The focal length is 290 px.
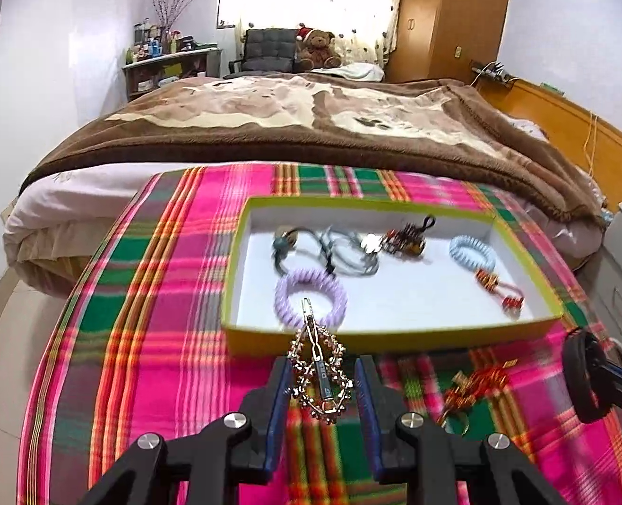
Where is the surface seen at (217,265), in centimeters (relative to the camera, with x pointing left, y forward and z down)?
(8.0, 24.1, 1.0)

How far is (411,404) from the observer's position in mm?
158

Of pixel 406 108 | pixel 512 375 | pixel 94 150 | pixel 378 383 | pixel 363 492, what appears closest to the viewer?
pixel 378 383

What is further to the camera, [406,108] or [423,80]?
[423,80]

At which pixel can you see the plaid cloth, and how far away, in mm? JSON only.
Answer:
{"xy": [161, 319], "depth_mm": 193}

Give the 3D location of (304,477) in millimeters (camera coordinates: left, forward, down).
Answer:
(5, 122, 120)

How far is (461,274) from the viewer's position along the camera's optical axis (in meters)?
0.253

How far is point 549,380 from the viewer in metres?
0.167

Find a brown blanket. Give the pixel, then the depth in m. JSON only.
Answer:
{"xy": [307, 111], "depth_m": 0.855}

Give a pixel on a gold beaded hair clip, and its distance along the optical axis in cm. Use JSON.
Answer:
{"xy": [319, 370], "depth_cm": 11.8}

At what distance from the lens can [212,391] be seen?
0.515ft

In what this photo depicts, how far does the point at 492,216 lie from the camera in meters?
0.292

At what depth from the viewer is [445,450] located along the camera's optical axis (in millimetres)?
54

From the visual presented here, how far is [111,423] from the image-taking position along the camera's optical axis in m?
0.126

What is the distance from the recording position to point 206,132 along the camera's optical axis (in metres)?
0.634

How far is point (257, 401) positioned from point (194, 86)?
1.504m

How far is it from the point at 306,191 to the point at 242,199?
0.075 meters

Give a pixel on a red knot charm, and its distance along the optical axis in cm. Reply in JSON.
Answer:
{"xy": [499, 288], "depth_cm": 24.5}

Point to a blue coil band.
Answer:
(471, 251)

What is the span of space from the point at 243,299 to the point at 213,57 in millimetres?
2439

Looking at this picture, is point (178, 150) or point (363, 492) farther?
point (178, 150)

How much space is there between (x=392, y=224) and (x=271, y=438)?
0.256 m

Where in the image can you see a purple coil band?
(310, 295)
